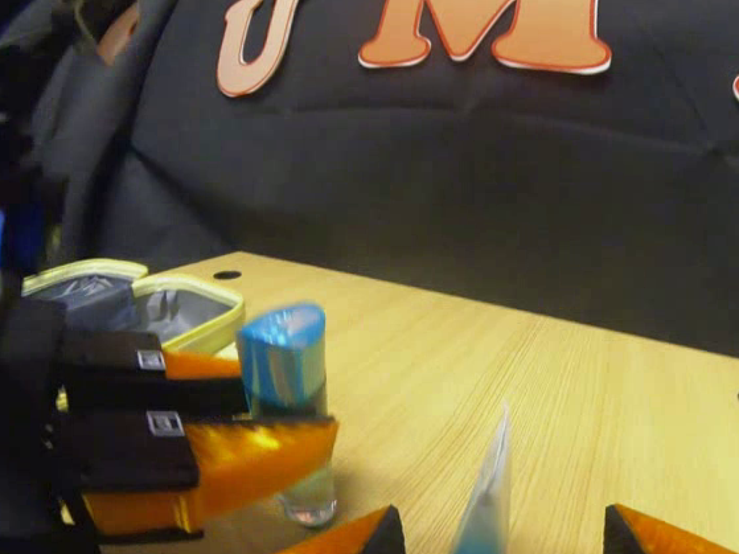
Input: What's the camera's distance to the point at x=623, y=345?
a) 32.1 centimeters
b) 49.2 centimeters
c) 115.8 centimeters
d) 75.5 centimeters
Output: b
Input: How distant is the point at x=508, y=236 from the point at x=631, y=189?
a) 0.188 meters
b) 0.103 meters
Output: a
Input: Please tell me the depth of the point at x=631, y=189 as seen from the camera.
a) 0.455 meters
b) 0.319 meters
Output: a
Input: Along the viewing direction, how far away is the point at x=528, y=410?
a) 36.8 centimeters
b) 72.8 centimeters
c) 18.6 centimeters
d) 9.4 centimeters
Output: a
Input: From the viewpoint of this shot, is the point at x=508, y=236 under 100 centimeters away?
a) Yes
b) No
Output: a
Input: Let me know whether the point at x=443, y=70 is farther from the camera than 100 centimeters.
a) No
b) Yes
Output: a
